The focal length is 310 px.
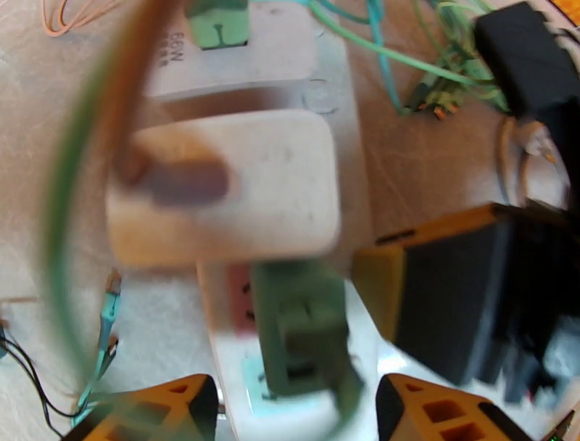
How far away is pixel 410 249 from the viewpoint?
0.300ft

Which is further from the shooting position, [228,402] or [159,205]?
[228,402]

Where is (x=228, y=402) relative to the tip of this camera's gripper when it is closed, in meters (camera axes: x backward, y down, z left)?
(-0.034, 0.031, 0.032)

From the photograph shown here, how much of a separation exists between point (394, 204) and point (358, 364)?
90 mm

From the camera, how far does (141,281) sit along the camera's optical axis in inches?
5.67

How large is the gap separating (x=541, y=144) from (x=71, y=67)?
1.238ft

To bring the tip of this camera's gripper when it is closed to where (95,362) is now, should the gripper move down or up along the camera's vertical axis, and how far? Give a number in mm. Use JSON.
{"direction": "down", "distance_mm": 29}

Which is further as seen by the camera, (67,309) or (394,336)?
(67,309)

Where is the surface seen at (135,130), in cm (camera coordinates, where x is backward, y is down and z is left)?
(-13.8, -5.4, 8.3)

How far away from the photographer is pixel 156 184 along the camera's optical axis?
62 mm

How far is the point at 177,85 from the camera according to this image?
0.220ft

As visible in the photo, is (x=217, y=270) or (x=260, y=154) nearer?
(x=260, y=154)

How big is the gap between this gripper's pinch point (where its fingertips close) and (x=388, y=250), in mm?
53

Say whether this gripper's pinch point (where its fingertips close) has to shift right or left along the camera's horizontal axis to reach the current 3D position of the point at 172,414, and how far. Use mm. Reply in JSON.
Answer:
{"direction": "left", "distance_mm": 33}

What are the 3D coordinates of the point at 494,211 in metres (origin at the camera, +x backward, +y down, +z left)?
(-0.112, -0.010, -0.090)

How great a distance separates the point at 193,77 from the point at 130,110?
3.82 inches

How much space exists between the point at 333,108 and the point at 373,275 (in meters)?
0.07

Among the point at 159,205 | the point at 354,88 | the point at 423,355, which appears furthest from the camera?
the point at 354,88

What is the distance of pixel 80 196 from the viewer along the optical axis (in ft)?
0.44

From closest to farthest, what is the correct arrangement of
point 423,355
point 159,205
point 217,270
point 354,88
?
point 159,205 → point 423,355 → point 217,270 → point 354,88

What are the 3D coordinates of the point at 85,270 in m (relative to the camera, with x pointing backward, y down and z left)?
(-0.137, 0.021, 0.114)

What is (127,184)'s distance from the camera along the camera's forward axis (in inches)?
2.40

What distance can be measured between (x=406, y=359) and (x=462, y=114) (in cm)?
17.0

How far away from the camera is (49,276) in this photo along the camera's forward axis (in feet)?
0.43

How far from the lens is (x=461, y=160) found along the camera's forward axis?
0.18 meters

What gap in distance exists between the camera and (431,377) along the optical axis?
180mm

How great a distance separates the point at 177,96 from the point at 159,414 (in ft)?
0.29
